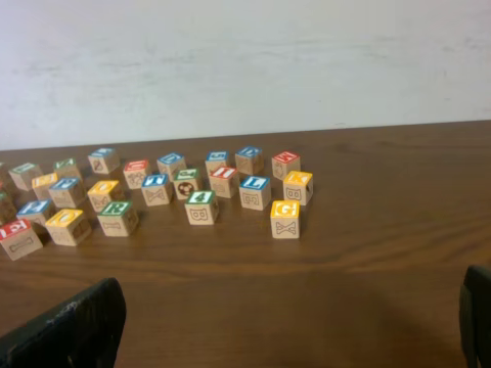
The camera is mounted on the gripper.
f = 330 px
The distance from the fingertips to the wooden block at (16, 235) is 0.389 meters.
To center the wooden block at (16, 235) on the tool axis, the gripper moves 0.290 meters left and 0.128 meters down.
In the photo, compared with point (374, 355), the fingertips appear higher.
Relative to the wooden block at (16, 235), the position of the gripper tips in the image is lower.
